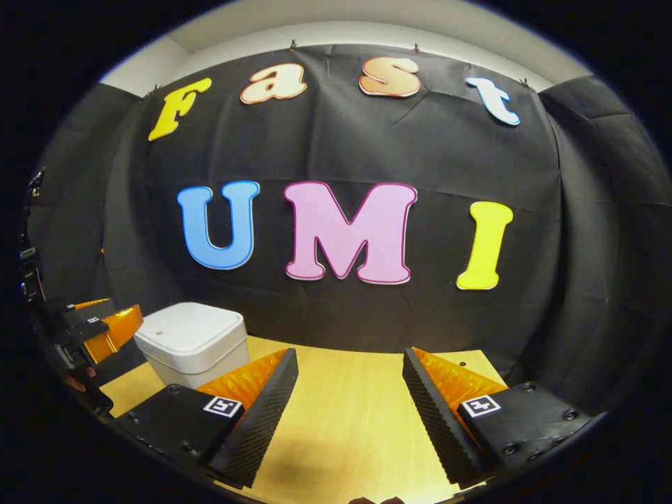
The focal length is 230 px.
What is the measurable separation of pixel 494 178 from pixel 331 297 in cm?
74.3

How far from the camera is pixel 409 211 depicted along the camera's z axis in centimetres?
64.4

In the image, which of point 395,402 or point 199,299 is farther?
point 199,299

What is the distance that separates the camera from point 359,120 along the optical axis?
61.4cm

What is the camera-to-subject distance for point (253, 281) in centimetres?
76.1

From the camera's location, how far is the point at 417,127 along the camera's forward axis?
59.6cm

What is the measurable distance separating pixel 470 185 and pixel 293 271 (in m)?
0.676

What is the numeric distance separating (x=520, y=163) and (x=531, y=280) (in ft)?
1.718

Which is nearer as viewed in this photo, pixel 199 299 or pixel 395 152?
pixel 395 152

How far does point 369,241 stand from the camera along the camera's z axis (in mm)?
674

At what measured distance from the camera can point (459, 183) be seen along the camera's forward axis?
609 mm

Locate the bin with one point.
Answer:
(193,343)

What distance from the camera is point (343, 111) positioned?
0.614 metres

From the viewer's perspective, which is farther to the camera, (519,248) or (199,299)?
(199,299)

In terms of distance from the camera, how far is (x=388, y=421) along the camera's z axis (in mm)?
380

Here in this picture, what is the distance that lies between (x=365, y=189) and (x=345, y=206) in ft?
0.281

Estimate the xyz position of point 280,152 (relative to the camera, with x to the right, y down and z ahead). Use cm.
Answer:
(-18.7, -37.8, 66.1)

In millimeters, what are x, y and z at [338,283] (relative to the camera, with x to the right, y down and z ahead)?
(8, 115, 717)
